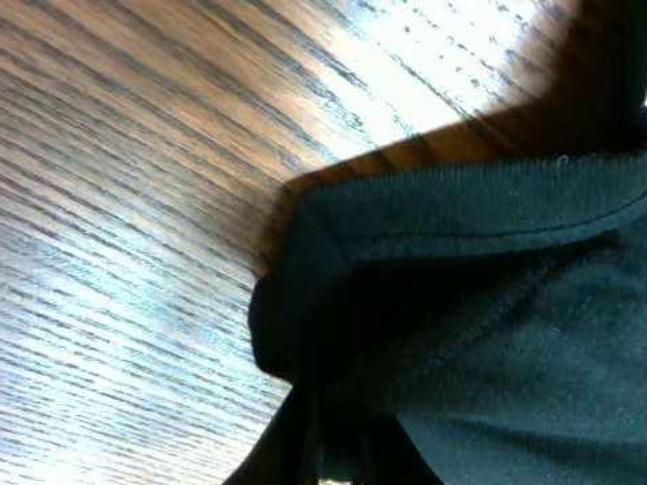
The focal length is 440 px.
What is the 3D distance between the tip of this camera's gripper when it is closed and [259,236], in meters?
0.040

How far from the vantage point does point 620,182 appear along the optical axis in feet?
0.293

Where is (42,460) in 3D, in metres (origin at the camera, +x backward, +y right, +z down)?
(-0.120, -0.076, 0.059)

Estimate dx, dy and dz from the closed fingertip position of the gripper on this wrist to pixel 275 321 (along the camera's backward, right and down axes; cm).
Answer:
(-0.8, -1.4, -1.6)

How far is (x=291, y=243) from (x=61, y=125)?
0.051 meters

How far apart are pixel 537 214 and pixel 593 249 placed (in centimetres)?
2.3

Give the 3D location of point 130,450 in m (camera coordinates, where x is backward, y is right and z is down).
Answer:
(-0.122, -0.054, 0.058)

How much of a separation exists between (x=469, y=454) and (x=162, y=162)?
114 millimetres

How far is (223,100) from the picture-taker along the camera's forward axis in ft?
0.286

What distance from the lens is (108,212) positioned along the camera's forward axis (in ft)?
0.308

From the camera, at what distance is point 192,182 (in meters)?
0.093

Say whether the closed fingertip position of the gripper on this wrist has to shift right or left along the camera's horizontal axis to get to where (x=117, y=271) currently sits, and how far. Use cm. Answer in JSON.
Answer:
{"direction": "left", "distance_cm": 4.8}

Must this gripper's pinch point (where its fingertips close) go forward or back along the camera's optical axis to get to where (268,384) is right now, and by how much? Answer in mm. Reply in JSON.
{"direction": "forward", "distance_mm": 23}

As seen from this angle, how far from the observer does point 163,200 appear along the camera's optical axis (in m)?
0.094

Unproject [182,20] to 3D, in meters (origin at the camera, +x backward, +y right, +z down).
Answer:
(-0.081, -0.026, -0.041)

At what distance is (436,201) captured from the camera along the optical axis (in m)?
0.093

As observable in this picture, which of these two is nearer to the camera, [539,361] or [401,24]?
[401,24]

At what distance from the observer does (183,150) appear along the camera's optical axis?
3.56 inches

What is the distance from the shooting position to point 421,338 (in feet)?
0.331

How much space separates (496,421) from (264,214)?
0.081 meters

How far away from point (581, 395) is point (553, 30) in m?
0.091

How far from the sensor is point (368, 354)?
0.100 meters

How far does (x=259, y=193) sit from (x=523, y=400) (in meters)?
0.084
